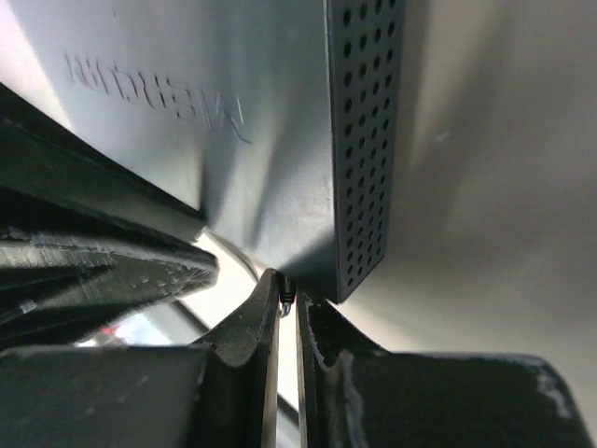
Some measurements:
(1) Estimate the true distance between point [309, 117] and point [235, 170].
Solution: approximately 3.5 cm
(2) What is the depth value of point [539, 231]?
Solution: approximately 8.0 cm
(3) I'm wondering how far point [173, 172] is from point [53, 308].
Solution: approximately 5.6 cm
(4) I need to know: is point [53, 308] over 14 cm from the camera? (yes/no)
Solution: no
(5) whether point [173, 172] is farther from the viewer than point [145, 259]
(yes/no)
Solution: yes
(6) What distance separates point [235, 170] from the camera?
Solution: approximately 9.9 cm
